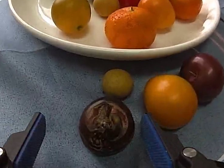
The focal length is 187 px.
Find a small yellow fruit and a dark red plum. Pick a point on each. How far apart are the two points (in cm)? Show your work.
Small yellow fruit: pixel (117, 83), depth ≈ 13.5 cm
Dark red plum: pixel (203, 77), depth ≈ 12.0 cm
Difference in the image plane ≈ 6.4 cm
Depth difference = 13.5 - 12.0 = 1.5 cm
Total distance = sqrt(difference in the image plane^2 + depth difference^2) = sqrt(6.4^2 + 1.5^2) = 6.6 cm
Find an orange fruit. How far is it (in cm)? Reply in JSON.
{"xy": [170, 101], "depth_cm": 11.1}
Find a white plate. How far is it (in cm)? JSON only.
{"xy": [210, 12], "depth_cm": 17.2}
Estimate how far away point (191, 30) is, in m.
0.177
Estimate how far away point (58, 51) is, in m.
0.173
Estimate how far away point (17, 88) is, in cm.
14.8
